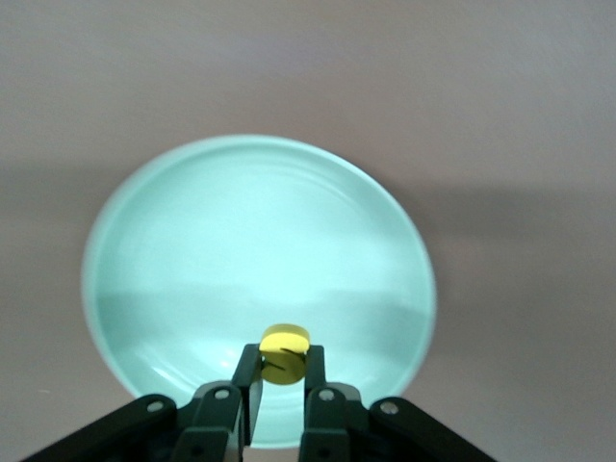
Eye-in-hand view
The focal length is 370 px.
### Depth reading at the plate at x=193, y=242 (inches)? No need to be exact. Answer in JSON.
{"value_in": 9}

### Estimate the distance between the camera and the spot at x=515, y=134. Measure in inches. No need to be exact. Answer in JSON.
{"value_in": 8}

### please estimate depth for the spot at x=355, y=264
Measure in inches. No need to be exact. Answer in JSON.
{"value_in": 9}

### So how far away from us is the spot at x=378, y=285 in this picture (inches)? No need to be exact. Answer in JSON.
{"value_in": 9}

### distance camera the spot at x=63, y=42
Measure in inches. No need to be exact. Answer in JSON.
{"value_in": 8}

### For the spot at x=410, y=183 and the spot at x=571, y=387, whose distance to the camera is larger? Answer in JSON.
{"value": "spot at x=571, y=387"}

